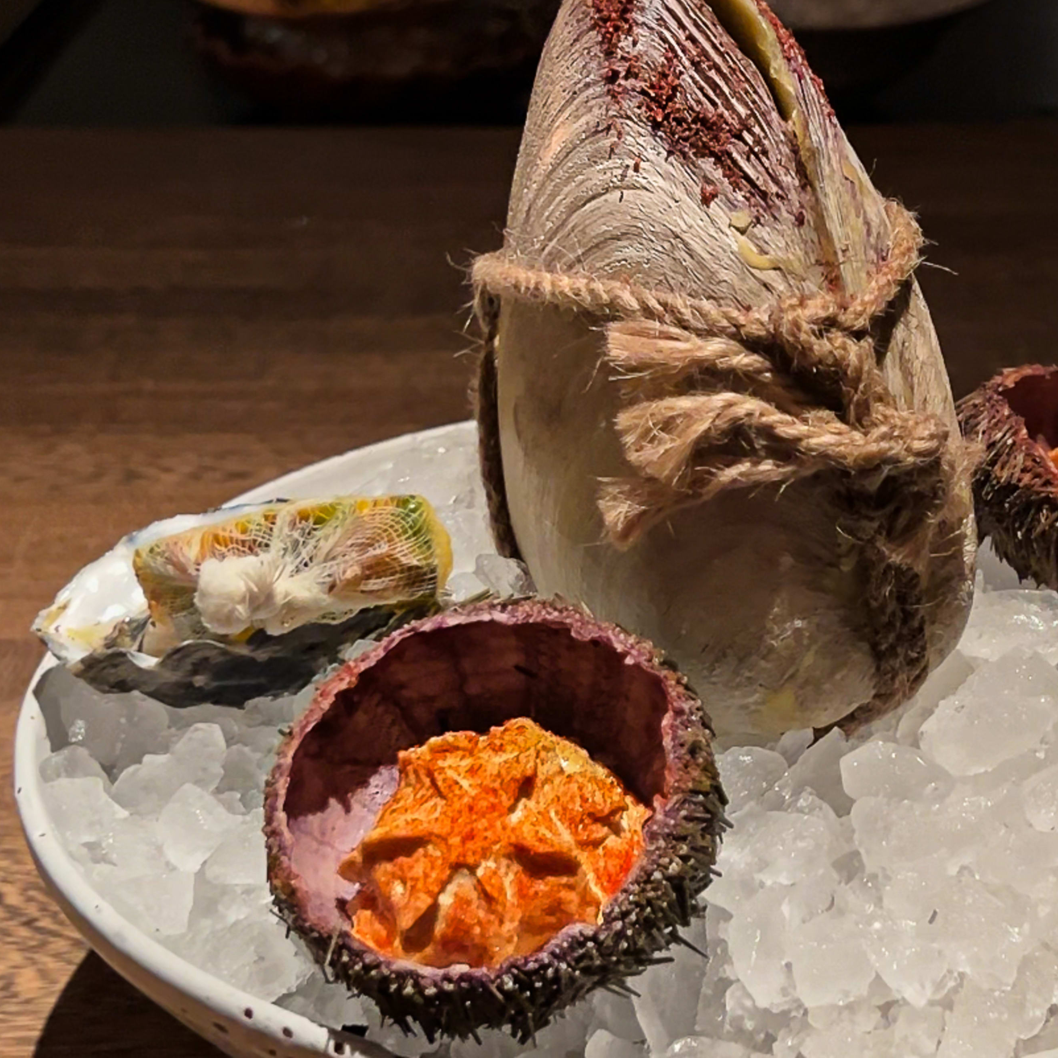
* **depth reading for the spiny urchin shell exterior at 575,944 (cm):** 33.9
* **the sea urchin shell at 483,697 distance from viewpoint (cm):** 38.5
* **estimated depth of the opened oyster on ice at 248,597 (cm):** 40.8
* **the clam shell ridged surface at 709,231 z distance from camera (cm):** 36.9
